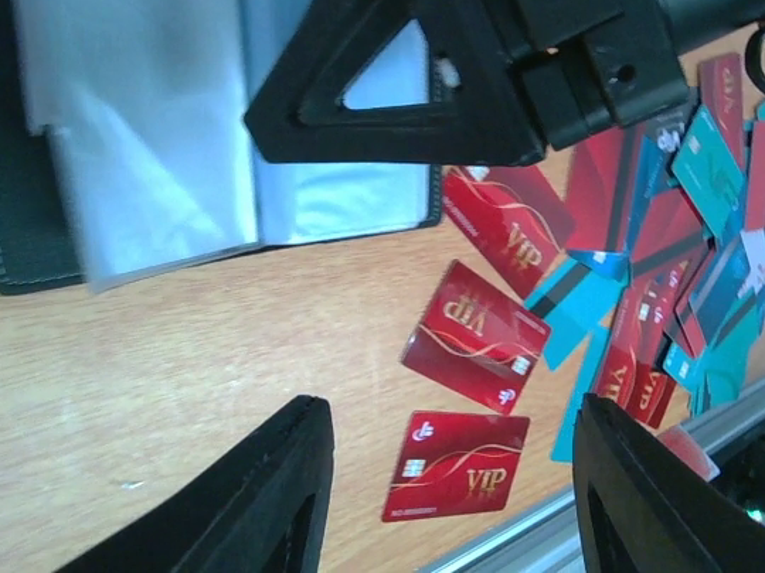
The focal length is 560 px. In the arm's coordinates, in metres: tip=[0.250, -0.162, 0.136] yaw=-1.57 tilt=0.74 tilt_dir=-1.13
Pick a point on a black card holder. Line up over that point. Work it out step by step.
Black card holder: pixel (38, 261)
Spot straight below the gripper: (220, 279)
Gap right in the picture ≈ -0.051 m
Gap up in the picture ≈ 0.014 m
Picture right, in the arm's axes = (cos(yaw), sin(yaw)) = (cos(-1.57), sin(-1.57)) = (0.001, -1.000)
Picture up, in the arm's axes = (-sin(yaw), cos(yaw)) = (1.000, 0.001)
Move = gap right × picture right + gap up × picture up = -0.051 × (0.001, -1.000) + 0.014 × (1.000, 0.001) = (0.014, 0.051) m
Goal = tip + move = (0.250, -0.162) + (0.014, 0.051) = (0.264, -0.111) m
Length of the move = √(0.014² + 0.051²) = 0.053 m
Lined up already (within 0.02 m)? 0.053 ≥ 0.02, so no
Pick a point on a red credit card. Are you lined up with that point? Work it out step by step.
Red credit card: pixel (507, 211)
Spot straight below the gripper: (220, 279)
Gap right in the picture ≈ 0.137 m
Gap up in the picture ≈ 0.015 m
Picture right, in the arm's axes = (cos(yaw), sin(yaw)) = (cos(-1.57), sin(-1.57)) = (0.001, -1.000)
Picture up, in the arm's axes = (-sin(yaw), cos(yaw)) = (1.000, 0.001)
Move = gap right × picture right + gap up × picture up = 0.137 × (0.001, -1.000) + 0.015 × (1.000, 0.001) = (0.015, -0.137) m
Goal = tip + move = (0.250, -0.162) + (0.015, -0.137) = (0.265, -0.299) m
Length of the move = √(0.015² + (-0.137)²) = 0.138 m
Lined up (within 0.02 m)? 0.138 ≥ 0.02, so no
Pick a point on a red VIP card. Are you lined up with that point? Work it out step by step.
Red VIP card: pixel (458, 460)
Spot straight below the gripper: (220, 279)
Gap right in the picture ≈ 0.110 m
Gap up in the picture ≈ -0.111 m
Picture right, in the arm's axes = (cos(yaw), sin(yaw)) = (cos(-1.57), sin(-1.57)) = (0.001, -1.000)
Picture up, in the arm's axes = (-sin(yaw), cos(yaw)) = (1.000, 0.001)
Move = gap right × picture right + gap up × picture up = 0.110 × (0.001, -1.000) + (-0.111) × (1.000, 0.001) = (-0.111, -0.110) m
Goal = tip + move = (0.250, -0.162) + (-0.111, -0.110) = (0.139, -0.272) m
Length of the move = √((-0.111)² + (-0.110)²) = 0.156 m
Lined up (within 0.02 m)? 0.156 ≥ 0.02, so no
